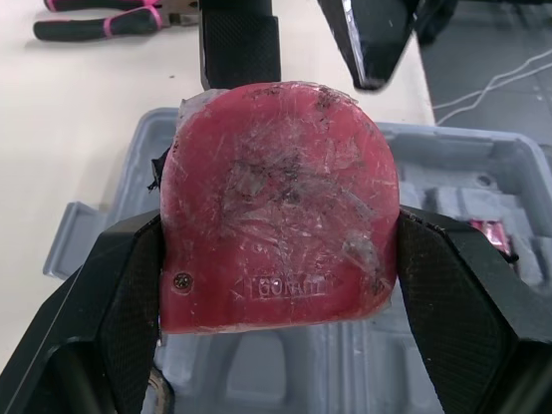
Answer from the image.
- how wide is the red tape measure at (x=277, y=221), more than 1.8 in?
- yes
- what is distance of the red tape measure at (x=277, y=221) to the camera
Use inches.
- around 3.6 in
